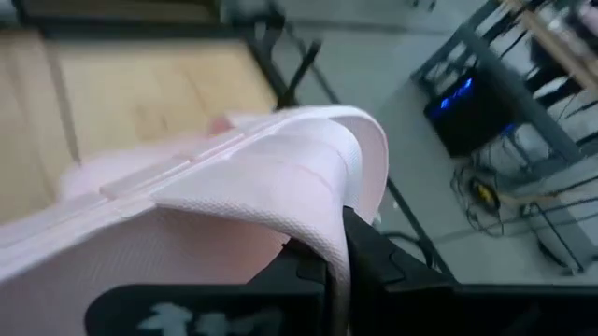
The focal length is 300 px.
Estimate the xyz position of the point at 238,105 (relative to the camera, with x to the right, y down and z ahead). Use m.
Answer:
(-0.086, -0.091, 0.433)

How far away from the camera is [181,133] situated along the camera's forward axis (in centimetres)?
37.0

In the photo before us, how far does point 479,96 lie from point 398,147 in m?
0.675

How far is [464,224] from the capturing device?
6.264 ft

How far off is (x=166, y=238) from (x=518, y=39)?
3216 mm

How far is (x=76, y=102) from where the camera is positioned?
332 millimetres

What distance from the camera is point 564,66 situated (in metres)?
1.794

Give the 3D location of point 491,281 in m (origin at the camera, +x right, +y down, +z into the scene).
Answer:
(1.123, 0.650, 1.753)

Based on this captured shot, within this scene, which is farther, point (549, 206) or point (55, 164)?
point (549, 206)

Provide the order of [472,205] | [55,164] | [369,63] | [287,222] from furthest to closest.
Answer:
[369,63]
[472,205]
[55,164]
[287,222]

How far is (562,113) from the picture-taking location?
6.705 ft

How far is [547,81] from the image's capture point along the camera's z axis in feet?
6.811

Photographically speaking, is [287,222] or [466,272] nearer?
[287,222]

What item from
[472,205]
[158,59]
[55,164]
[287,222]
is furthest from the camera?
[472,205]

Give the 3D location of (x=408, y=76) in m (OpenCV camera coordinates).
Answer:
(0.938, -0.807, 2.596)

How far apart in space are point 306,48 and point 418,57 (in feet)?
4.393

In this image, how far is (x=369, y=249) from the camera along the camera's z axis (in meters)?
0.073

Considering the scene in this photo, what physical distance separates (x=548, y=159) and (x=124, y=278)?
104.63 inches

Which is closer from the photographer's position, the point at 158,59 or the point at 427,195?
the point at 158,59

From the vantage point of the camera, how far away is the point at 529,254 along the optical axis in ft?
6.715

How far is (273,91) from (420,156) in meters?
1.799

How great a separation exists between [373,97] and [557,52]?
1093 mm

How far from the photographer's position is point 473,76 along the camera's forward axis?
207.3 centimetres
